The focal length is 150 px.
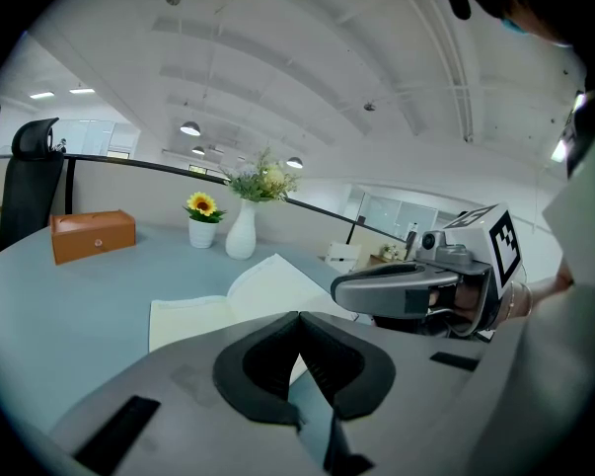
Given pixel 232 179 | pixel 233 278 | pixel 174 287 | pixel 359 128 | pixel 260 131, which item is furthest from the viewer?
pixel 260 131

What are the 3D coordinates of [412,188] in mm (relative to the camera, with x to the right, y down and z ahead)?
(2520, -1092, 2712)

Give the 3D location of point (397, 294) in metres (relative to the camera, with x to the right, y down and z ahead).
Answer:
(0.075, 0.042, 0.096)

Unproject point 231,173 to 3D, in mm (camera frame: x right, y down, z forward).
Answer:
(-189, -186, 387)

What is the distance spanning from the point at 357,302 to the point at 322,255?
1.008 metres

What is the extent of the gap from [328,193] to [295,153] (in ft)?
6.263

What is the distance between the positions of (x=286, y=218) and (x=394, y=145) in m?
3.893

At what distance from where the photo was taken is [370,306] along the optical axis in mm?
103

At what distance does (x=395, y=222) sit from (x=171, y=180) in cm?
529.0

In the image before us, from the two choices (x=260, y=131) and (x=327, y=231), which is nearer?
(x=327, y=231)

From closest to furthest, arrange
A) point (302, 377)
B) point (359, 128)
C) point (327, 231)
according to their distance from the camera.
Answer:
point (302, 377) < point (327, 231) < point (359, 128)

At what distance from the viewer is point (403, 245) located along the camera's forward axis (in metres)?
2.056

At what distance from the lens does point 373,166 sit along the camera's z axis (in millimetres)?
3413

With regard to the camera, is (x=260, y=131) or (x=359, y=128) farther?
(x=260, y=131)

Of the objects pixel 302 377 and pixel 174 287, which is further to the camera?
pixel 174 287

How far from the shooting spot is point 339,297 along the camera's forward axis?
0.381 ft

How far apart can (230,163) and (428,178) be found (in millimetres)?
6364

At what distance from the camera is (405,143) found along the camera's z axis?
2.770 metres

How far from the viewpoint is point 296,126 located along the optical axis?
153.68 inches

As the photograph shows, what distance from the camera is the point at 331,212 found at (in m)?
1.077

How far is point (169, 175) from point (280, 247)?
24.36 inches

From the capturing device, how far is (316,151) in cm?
491.3

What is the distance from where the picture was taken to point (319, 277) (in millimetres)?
541
